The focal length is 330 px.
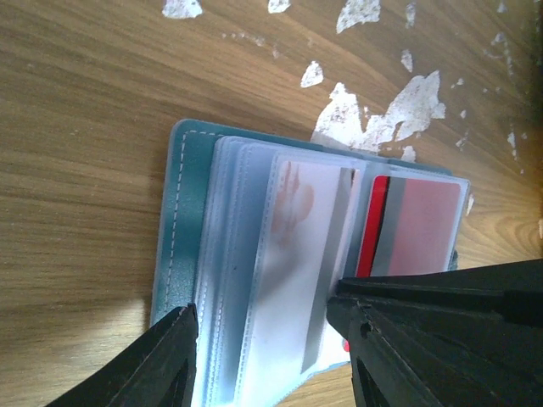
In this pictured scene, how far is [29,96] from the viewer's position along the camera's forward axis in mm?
80

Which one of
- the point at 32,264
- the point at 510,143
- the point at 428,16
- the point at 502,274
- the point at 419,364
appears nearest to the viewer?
the point at 419,364

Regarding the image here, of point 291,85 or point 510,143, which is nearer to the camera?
point 291,85

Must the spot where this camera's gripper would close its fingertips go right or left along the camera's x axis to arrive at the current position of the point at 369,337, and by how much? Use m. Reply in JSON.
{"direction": "right", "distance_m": 0.023}

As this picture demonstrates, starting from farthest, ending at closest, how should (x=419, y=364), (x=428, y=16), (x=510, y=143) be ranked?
(x=510, y=143), (x=428, y=16), (x=419, y=364)

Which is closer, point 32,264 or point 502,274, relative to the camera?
point 32,264

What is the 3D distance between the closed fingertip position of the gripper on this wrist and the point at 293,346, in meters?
0.039

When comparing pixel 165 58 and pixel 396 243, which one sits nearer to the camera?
pixel 165 58

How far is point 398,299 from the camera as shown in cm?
13.0

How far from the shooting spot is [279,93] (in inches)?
4.66

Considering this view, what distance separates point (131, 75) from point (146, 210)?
0.039 m

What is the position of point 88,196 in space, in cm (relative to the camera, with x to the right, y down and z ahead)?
(-5.0, -0.3, 9.2)

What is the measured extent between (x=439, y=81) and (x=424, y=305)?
0.114 metres

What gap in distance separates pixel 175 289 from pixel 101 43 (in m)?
0.072

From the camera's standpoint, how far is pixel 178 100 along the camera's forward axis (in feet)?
0.328

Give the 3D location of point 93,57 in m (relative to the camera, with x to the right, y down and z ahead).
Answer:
(-0.046, -0.039, 0.086)

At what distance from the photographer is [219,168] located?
0.099m

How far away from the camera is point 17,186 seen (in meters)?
0.083

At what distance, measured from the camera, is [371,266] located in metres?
0.152

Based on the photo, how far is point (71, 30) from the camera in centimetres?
8.2

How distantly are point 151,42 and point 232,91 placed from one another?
2.8 centimetres

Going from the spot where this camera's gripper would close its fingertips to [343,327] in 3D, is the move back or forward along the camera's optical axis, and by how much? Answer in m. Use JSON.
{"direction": "forward", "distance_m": 0.040}

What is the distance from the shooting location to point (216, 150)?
0.100m

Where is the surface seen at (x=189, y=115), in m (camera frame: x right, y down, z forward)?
(-0.025, -0.028, 0.103)

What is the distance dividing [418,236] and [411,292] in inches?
1.76

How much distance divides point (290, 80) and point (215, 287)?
0.077m

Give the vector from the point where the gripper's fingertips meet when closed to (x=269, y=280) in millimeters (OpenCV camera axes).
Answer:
(-1, -10, 16)
